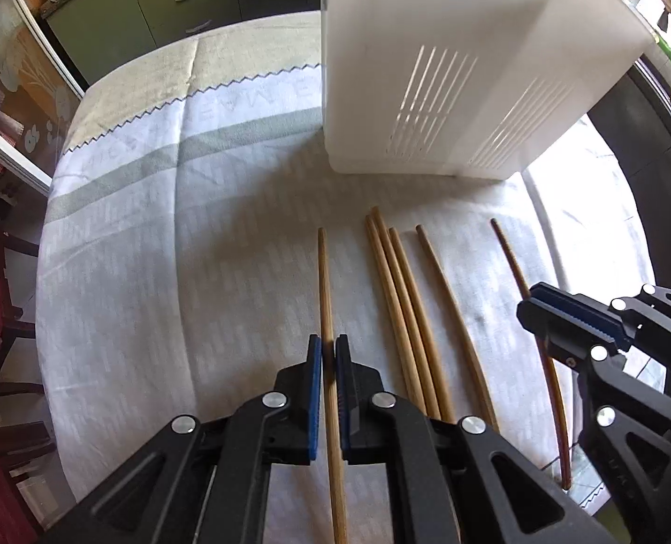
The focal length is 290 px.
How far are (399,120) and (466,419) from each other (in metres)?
0.12

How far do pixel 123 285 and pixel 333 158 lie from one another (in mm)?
149

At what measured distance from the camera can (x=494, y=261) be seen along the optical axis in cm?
16.1

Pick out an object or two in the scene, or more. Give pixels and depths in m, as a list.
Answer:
- pale wooden chopstick (324, 272): 0.149 m
- white patterned cloth (164, 257): 0.150 m

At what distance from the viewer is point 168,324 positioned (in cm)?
14.1

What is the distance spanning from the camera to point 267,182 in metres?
0.16

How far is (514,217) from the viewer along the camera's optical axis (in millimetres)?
169

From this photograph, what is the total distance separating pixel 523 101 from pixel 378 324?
0.443 feet

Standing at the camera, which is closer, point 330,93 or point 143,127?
point 330,93

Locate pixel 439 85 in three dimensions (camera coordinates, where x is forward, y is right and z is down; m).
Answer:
(0.094, 0.043, -0.075)

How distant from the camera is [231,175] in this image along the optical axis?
164 mm

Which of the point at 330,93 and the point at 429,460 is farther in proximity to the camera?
the point at 330,93

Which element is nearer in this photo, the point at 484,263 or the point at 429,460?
the point at 429,460

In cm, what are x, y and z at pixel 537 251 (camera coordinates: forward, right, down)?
(16.5, 14.0, -1.4)

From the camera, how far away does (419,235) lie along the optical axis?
0.16 metres

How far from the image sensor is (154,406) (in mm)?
129

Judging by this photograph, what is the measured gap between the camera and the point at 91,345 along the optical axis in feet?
0.44

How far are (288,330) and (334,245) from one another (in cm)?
5.2
